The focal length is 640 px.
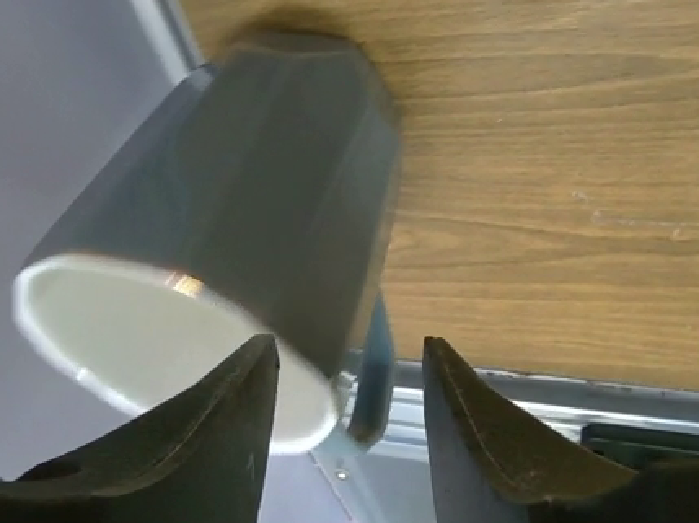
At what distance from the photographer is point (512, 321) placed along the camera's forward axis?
29.2 cm

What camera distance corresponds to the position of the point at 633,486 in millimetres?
34

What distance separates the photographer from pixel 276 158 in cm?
15.3

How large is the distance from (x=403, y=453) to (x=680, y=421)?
0.617ft

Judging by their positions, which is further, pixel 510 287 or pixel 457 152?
pixel 510 287

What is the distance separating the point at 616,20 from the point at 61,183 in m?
0.195

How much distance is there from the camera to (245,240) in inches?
5.34

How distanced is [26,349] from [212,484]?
17.3 centimetres

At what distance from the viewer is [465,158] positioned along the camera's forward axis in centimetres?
22.7

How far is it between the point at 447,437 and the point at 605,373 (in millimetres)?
237

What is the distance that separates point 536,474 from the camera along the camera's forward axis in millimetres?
69

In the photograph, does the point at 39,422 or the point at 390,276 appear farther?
the point at 390,276

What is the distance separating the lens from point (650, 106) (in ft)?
0.627

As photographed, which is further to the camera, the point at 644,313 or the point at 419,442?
the point at 419,442

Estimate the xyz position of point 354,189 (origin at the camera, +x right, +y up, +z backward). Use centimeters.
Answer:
(0.1, 1.9, -16.8)

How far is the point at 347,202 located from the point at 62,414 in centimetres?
15.9

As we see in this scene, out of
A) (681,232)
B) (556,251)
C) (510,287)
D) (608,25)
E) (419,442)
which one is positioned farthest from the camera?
(419,442)

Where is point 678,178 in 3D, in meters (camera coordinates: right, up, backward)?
(0.109, 0.028, -0.207)

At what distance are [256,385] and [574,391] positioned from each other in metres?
0.242

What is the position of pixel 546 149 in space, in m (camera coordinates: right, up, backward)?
(0.067, 0.038, -0.213)

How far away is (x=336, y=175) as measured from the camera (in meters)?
0.164

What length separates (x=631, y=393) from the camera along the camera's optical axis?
30.8 centimetres

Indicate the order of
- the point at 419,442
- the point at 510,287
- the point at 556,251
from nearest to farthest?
1. the point at 556,251
2. the point at 510,287
3. the point at 419,442
